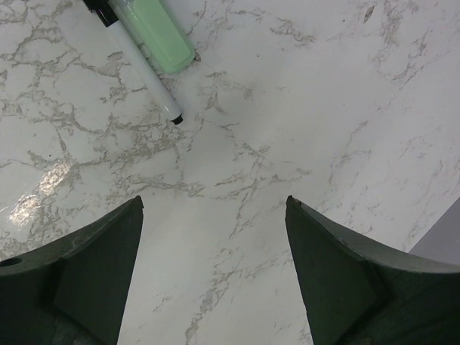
### Is the mint green bar inside 200 mm of the manipulator's finger tips?
yes

### How far must the jaws travel forward to reach the level of the pen?
76 mm

### Is the pen on the gripper's line, within 21 mm?
no

